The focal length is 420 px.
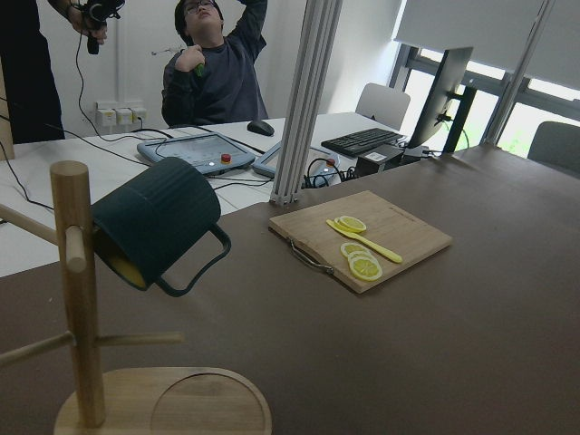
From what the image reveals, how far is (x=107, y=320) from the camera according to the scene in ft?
1.813

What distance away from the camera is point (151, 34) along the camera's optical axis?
2.502 m

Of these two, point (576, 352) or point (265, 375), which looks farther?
point (576, 352)

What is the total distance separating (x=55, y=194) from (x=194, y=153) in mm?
997

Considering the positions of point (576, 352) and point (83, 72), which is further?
point (83, 72)

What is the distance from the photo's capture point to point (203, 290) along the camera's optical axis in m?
0.639

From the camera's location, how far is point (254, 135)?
158.7 cm

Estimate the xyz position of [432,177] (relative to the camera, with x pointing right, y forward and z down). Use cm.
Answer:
(42.5, 126.1, -12.8)

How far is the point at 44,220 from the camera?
888 mm

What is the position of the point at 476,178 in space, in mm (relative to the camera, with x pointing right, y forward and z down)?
(581, 1319, -129)

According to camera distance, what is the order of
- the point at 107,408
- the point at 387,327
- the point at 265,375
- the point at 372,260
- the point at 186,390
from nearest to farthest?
the point at 107,408 → the point at 186,390 → the point at 265,375 → the point at 387,327 → the point at 372,260

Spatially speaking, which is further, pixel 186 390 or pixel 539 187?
pixel 539 187

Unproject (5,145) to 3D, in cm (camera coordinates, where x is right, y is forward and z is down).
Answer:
(-71.6, 105.5, -18.8)

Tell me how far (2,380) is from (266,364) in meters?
0.295

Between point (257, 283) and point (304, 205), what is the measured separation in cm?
29.8

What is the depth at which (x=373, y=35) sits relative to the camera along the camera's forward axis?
2984 mm

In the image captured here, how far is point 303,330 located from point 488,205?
0.785m

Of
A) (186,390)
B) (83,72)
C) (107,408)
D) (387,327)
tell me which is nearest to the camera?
(107,408)

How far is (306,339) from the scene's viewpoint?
0.591 m

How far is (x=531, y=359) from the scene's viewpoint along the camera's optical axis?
2.110 feet

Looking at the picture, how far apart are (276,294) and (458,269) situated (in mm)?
391

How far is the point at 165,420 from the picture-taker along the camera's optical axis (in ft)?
1.442

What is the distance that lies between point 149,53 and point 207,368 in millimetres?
2482
